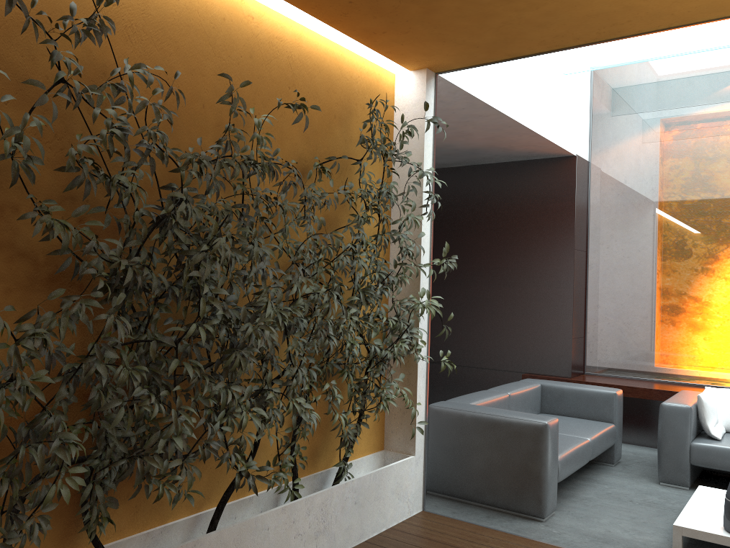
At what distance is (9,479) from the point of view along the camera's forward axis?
6.41 feet

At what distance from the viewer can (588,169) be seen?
7.25 m

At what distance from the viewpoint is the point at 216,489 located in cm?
317

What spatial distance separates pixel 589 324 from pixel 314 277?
491cm

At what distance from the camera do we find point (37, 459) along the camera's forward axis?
6.43 feet

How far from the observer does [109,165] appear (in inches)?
105

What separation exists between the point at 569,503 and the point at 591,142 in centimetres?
427

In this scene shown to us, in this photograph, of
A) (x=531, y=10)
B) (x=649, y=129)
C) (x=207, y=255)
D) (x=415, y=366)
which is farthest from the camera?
(x=649, y=129)

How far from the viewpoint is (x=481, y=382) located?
745cm

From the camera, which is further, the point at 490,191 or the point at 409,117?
the point at 490,191

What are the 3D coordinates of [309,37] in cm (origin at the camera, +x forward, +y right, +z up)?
(370, -32, 137)

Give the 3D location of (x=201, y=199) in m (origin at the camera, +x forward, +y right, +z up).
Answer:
(2.79, -0.71, 0.32)

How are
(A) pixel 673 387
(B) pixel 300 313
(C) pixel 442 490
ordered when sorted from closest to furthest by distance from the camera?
(B) pixel 300 313 < (C) pixel 442 490 < (A) pixel 673 387

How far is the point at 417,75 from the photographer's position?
434cm

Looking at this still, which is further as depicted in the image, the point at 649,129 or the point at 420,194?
the point at 649,129

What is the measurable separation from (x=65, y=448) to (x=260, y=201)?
1391 mm

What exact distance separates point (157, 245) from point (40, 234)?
0.53m

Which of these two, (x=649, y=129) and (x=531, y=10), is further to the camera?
(x=649, y=129)

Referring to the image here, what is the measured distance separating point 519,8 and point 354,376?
2.21 m

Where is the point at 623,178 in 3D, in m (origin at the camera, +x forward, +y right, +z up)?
(7.05, 2.86, 1.06)

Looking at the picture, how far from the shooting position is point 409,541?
380 cm

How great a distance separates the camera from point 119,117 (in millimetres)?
2470

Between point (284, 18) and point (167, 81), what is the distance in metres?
0.94
